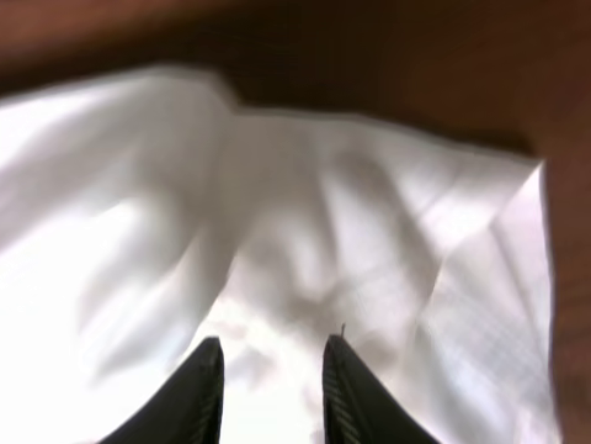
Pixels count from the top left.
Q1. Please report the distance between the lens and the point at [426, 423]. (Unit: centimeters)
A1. 19.2

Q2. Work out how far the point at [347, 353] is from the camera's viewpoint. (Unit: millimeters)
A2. 83

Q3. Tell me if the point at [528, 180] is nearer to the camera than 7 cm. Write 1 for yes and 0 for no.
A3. 0

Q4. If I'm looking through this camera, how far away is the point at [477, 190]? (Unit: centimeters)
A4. 16.2

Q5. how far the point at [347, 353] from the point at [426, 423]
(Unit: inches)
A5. 5.4

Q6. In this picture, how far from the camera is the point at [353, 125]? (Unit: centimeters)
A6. 15.5

